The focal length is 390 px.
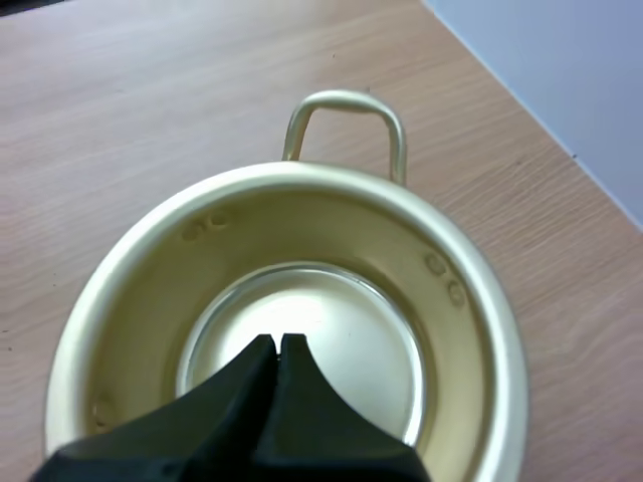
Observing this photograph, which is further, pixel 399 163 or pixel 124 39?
pixel 124 39

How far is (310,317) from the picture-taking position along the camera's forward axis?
0.644 ft

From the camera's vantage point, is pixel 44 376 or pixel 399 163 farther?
pixel 399 163

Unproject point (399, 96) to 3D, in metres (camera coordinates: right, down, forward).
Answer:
(0.056, -0.109, 0.286)

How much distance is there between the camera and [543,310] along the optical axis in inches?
8.28

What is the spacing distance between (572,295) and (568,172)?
0.285 ft

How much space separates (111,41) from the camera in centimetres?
32.5

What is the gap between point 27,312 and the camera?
217 millimetres

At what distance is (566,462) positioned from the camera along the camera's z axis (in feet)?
0.58

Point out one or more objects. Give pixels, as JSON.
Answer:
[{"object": "pot", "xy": [471, 331]}]

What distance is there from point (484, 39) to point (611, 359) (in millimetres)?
233

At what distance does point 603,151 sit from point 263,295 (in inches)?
8.64

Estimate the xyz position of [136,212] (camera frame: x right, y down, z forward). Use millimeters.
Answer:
(-119, -21, 246)

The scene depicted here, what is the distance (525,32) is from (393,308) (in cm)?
20.5

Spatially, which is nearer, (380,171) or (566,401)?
(566,401)

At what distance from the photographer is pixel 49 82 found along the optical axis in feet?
1.00

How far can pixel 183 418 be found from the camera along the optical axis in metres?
0.06

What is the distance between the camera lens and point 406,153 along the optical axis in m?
0.26
